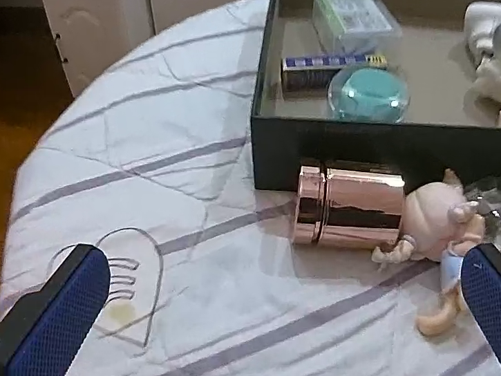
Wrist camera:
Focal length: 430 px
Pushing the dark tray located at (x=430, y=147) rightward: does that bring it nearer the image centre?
no
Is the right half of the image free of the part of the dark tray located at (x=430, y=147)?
no
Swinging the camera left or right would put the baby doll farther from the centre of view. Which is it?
left
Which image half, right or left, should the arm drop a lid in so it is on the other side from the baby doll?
left
